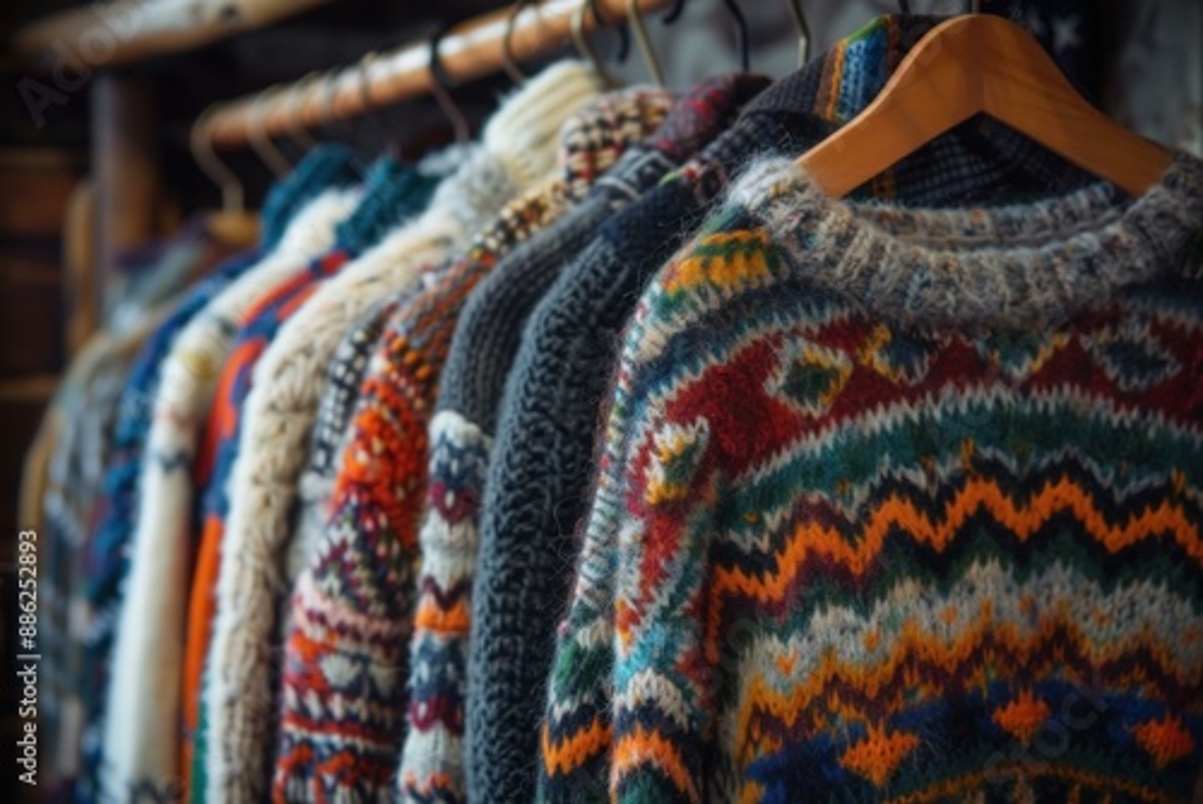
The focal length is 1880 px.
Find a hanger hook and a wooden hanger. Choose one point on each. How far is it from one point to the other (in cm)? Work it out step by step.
Hanger hook: pixel (443, 87), depth ≈ 153.2 cm
Wooden hanger: pixel (968, 92), depth ≈ 112.1 cm
Gap across the image ≈ 35.4 cm
Depth gap = 153.2 − 112.1 = 41.1 cm
Distance = √(gap across the image² + depth gap²) = √(35.4² + 41.1²) = 54.2 cm
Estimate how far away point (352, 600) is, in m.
1.196
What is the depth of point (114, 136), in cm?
202.7
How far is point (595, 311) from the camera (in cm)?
110.0
